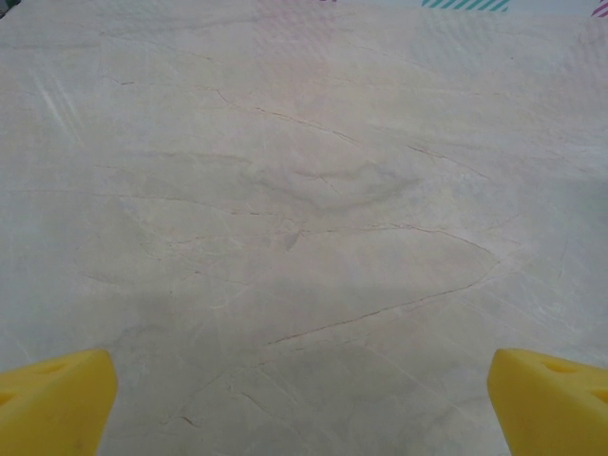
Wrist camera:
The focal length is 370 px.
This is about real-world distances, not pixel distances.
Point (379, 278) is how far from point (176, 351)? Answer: I get 3.7 inches.
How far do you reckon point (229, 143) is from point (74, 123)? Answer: Approximately 4.0 inches.
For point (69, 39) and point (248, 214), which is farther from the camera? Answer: Looks like point (69, 39).
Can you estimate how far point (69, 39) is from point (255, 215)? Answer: approx 9.5 inches
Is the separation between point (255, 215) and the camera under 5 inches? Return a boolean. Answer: false
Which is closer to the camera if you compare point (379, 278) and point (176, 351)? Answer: Point (176, 351) is nearer the lens.
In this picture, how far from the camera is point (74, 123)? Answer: 9.2 inches from the camera.
